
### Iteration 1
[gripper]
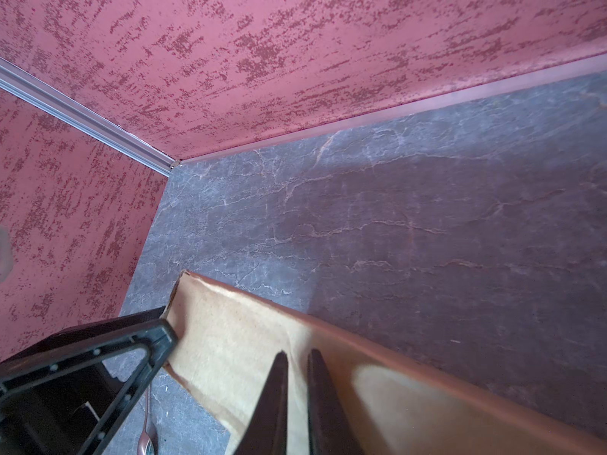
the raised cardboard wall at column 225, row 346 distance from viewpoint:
12 cm

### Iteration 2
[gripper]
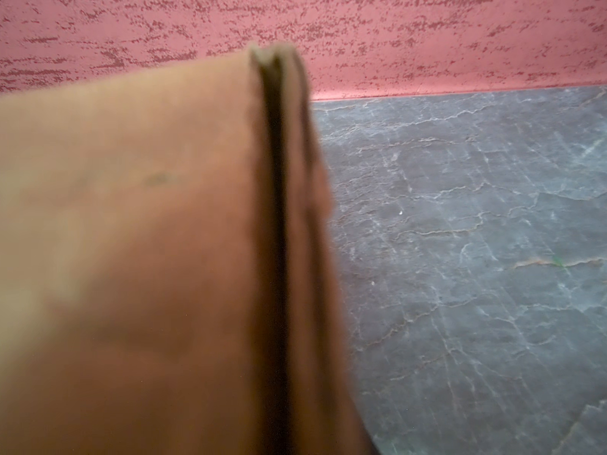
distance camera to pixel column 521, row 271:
18 cm
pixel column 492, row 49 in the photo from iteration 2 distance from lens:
27 cm
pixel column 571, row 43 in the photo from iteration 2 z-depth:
27 cm
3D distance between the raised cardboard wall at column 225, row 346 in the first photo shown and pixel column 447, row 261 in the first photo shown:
19 cm
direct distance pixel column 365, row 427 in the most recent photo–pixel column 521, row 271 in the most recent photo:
14 cm
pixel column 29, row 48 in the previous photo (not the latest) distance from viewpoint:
36 cm
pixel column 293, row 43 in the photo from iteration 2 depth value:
26 cm
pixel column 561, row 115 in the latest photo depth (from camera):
26 cm
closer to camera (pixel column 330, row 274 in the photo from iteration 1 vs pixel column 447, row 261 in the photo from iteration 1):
pixel column 447, row 261 in the photo from iteration 1
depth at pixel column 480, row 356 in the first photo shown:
19 cm
